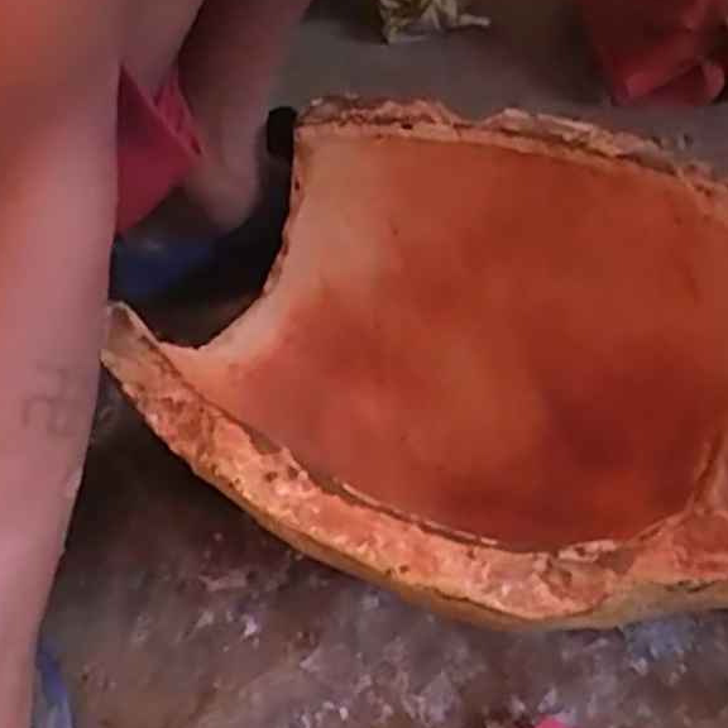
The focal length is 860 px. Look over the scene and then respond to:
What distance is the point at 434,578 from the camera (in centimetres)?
30.6

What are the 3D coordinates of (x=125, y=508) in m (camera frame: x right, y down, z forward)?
(-0.136, 0.083, 0.498)

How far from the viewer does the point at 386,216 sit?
54.7 centimetres

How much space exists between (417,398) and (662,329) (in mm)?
151

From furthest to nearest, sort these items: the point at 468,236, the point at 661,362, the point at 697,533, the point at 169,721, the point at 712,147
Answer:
the point at 712,147 > the point at 468,236 > the point at 661,362 > the point at 169,721 > the point at 697,533

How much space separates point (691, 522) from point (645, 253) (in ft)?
0.70

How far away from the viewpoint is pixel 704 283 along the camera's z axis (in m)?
0.46

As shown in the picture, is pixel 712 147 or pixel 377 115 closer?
pixel 377 115

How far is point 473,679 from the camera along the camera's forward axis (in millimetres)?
426

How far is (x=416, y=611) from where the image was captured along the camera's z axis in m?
0.45

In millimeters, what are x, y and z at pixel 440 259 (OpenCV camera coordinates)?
(48, -64, 541)

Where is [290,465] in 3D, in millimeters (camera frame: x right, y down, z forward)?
(-30, 41, 349)

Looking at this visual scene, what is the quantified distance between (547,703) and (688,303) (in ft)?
0.75

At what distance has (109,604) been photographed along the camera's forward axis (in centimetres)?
46.4

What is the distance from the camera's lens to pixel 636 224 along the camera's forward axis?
490 mm

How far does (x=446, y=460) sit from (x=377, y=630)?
11.2cm

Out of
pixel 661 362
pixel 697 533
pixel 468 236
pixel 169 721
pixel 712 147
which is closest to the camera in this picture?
pixel 697 533

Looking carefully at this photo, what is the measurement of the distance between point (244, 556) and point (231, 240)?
0.672ft

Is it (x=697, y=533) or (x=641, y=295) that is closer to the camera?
(x=697, y=533)

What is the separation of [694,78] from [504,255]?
0.38 m

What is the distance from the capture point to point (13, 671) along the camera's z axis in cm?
31.0

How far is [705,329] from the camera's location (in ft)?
1.50

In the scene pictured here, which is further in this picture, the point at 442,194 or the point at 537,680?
the point at 442,194
